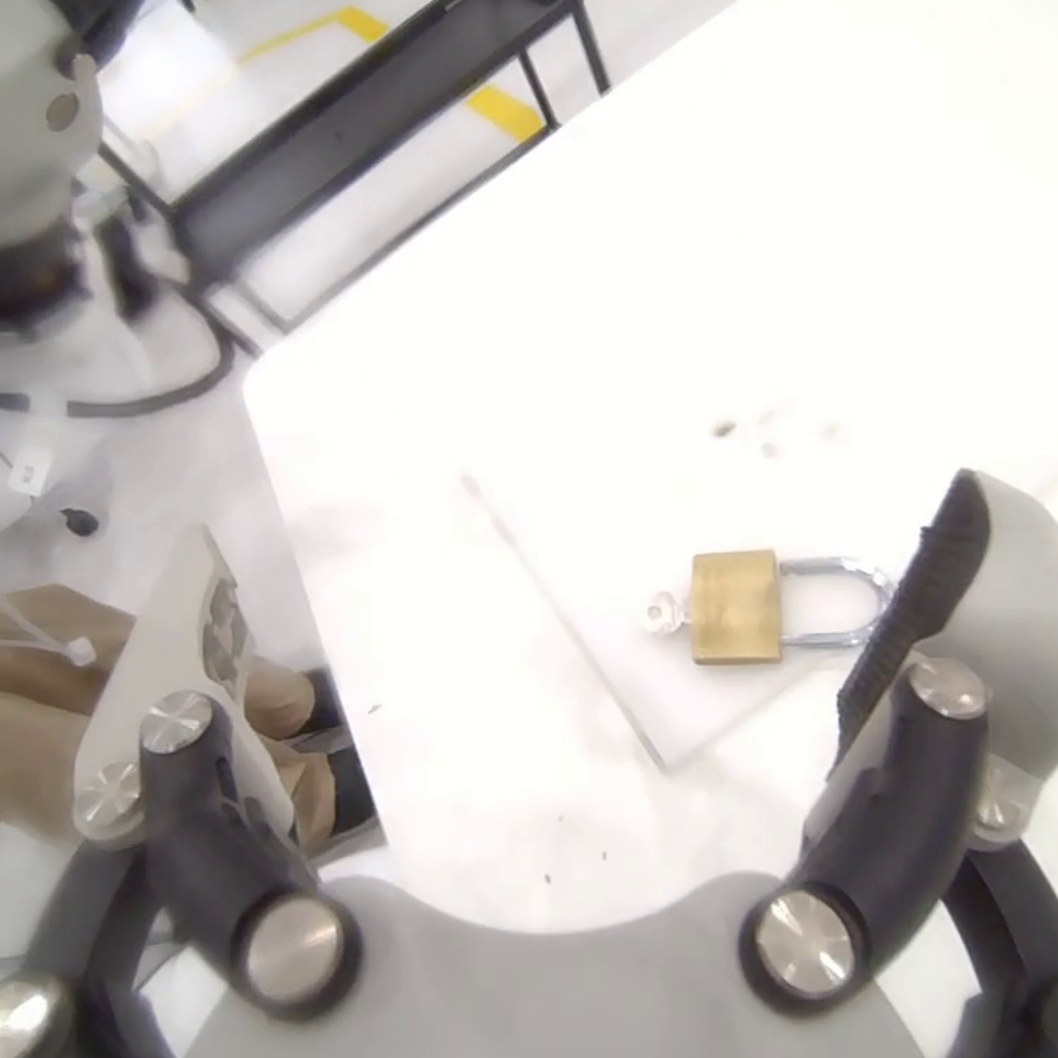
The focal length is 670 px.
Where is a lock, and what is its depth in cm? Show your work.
Pixel: (735, 590)
Edges: (769, 551), (769, 661)
Span in the image = 661 − 551 = 110 px
True span ≈ 4.4 cm
Depth = focal length × true span / span in the image = 670 × 4.4 / 110 = 26.8 cm
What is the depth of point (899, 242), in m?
0.331
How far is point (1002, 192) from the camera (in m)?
0.323
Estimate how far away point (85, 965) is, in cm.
6.4
